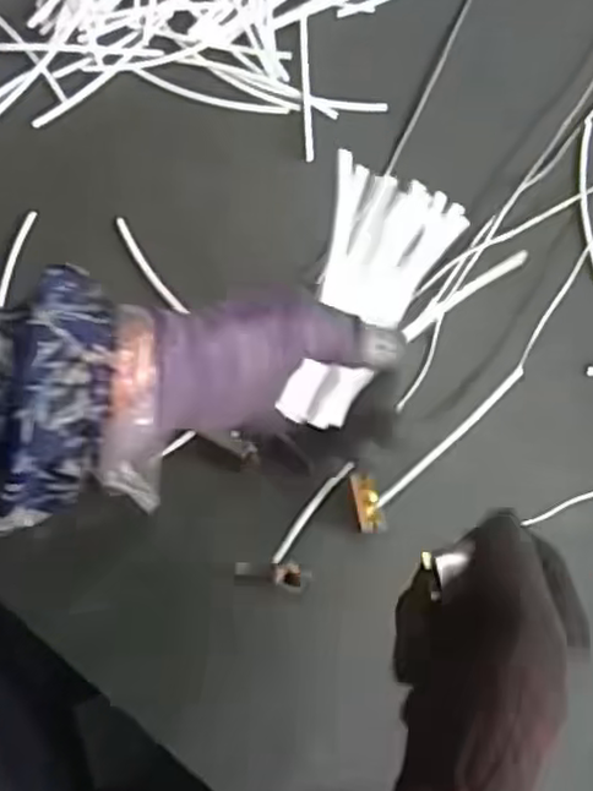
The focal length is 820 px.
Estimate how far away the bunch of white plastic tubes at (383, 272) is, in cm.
42.2
